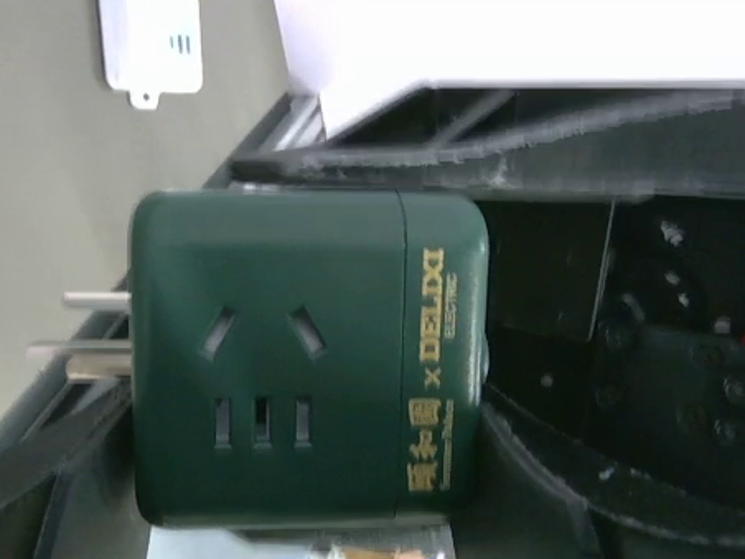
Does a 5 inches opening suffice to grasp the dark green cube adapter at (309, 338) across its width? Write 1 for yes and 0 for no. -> 1
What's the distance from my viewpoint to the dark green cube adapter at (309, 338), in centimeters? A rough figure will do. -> The depth is 10 centimeters.
